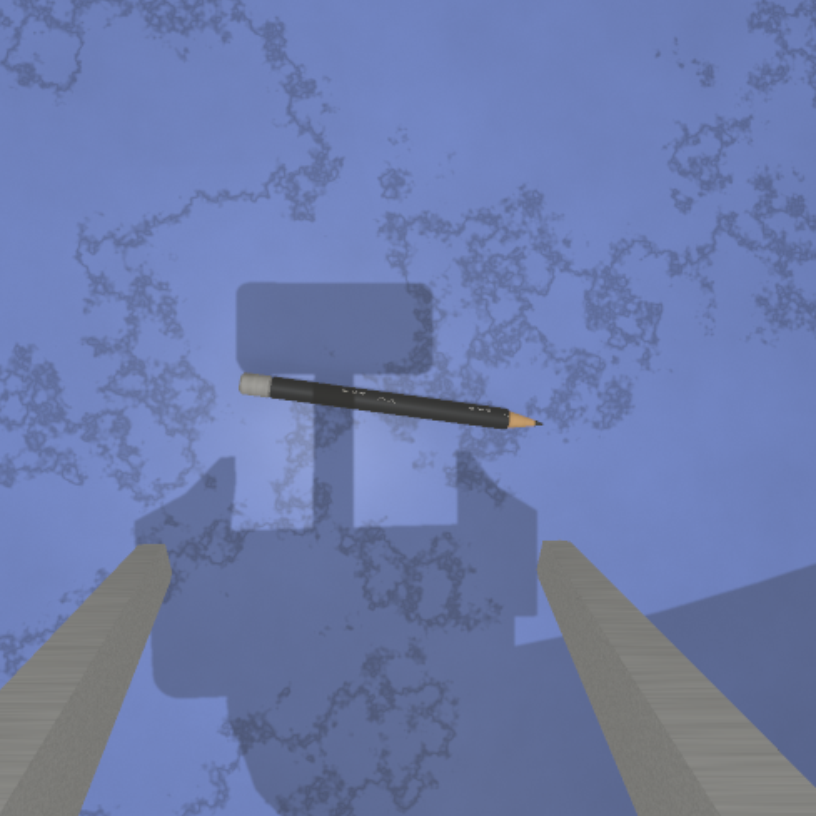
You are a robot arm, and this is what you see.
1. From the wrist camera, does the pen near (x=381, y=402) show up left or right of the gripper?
Right
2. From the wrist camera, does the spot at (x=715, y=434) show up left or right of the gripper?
Right
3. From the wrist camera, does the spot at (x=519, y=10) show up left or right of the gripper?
Right
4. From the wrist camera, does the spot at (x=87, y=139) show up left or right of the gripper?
Left
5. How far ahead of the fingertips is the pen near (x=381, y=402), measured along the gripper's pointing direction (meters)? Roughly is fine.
Roughly 0.08 m
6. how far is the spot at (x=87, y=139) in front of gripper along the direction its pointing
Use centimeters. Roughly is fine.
Roughly 13 cm
